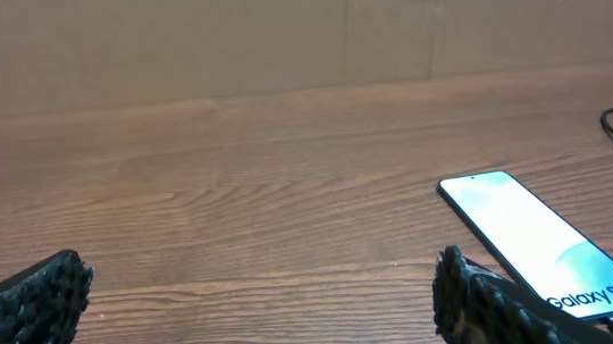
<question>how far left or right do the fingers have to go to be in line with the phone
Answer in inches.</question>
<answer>8.7 inches to the right to line up with the phone.</answer>
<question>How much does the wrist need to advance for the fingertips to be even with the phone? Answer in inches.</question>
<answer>5.6 inches.</answer>
